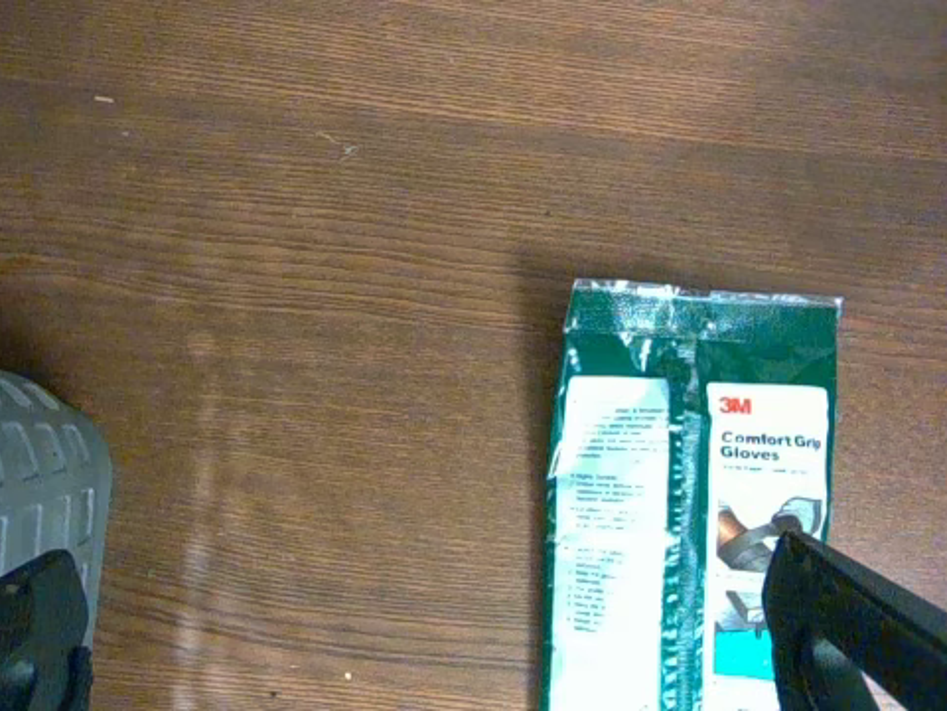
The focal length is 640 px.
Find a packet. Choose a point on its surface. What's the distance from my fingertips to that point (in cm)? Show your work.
Where the fingertips would meet: pixel (402, 583), depth ≈ 9.5 cm
Packet: pixel (691, 451), depth ≈ 29.7 cm
Ahead = object depth - fingertip depth = 29.7 - 9.5 = 20.2 cm
Right of the fingertips ≈ 13.2 cm
Down from the fingertips ≈ 1.0 cm
Total distance = √(ahead² + right² + down²) = √(20.2² + 13.2² + 1.0²) = 24.2 cm
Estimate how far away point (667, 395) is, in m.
0.30
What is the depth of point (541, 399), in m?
0.31
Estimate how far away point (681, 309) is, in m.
0.30
